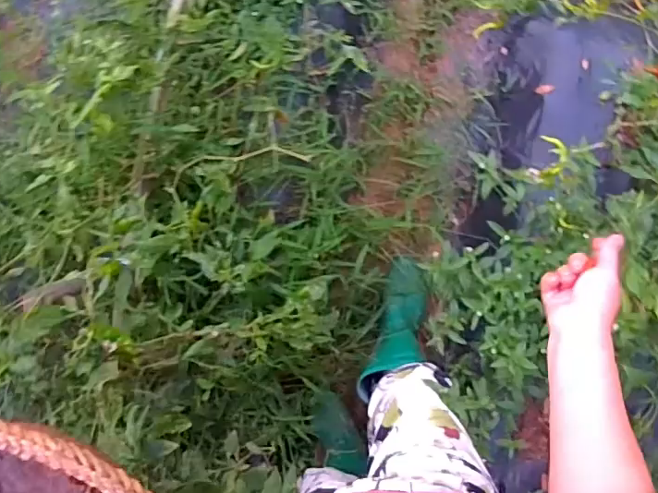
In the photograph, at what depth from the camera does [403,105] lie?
3.777 feet

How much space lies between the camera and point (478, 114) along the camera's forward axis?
1140 millimetres

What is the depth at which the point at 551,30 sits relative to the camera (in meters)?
1.03

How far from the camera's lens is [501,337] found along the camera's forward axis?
787 mm

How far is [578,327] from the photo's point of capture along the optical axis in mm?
451

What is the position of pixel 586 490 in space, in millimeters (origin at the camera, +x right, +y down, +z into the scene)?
(191, 175, 359)

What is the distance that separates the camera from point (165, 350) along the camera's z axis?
0.63 metres

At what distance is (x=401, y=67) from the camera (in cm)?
115.9

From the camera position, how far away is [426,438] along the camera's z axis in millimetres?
658

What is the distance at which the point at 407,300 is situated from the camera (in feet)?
3.79
